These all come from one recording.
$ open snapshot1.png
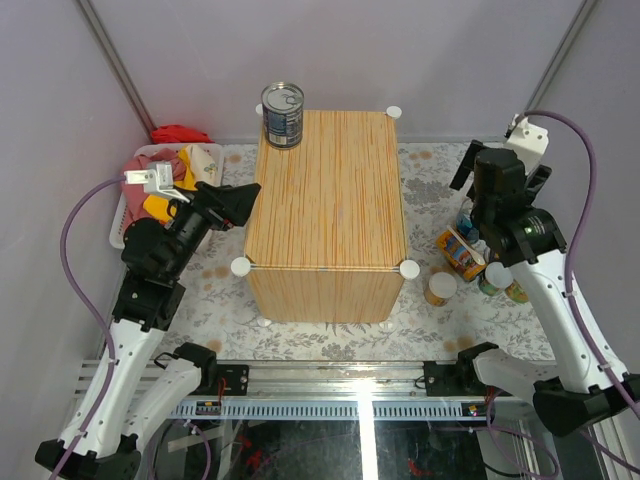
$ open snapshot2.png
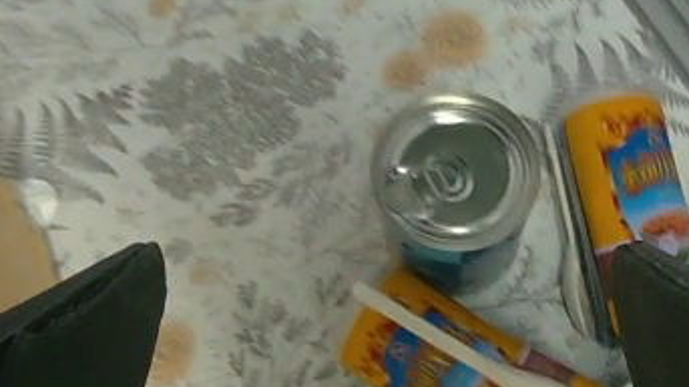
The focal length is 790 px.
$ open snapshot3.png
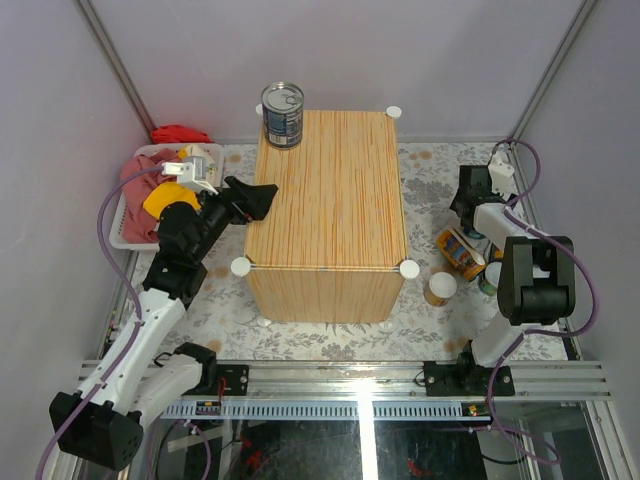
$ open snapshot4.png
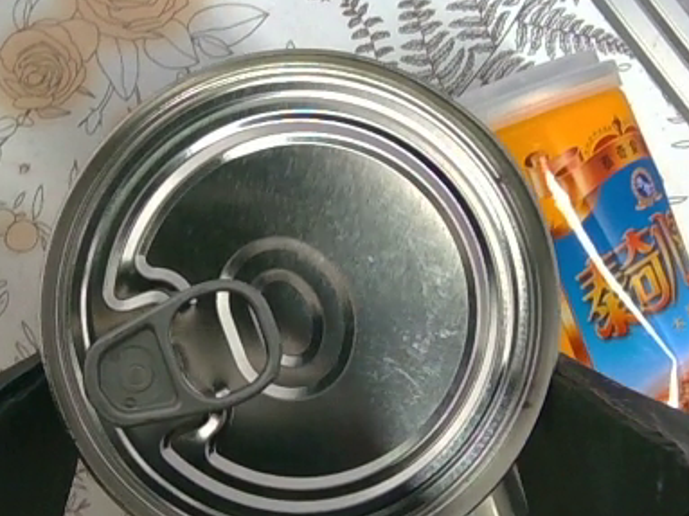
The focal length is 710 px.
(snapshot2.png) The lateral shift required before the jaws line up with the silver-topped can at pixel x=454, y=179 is 3.1 cm to the right.
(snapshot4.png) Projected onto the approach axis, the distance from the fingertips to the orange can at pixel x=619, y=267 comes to 2.8 cm.
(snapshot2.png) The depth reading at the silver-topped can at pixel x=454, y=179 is 39.7 cm.
